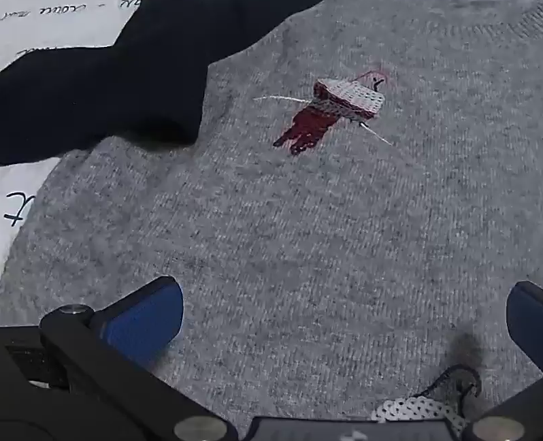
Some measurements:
The surface at (403, 47) is more remote from the camera than the surface at (93, 301) by 8.3 cm.
The surface at (129, 110) lies at roughly 24.7 cm from the camera.
In the depth comparison of the surface at (333, 211) and the surface at (224, 67), the closer one is the surface at (333, 211).
The segment joining the surface at (60, 75) and the surface at (28, 222) has a length of 9.2 cm.
The depth of the surface at (28, 222) is 21.9 cm.
The depth of the surface at (60, 75) is 26.1 cm.
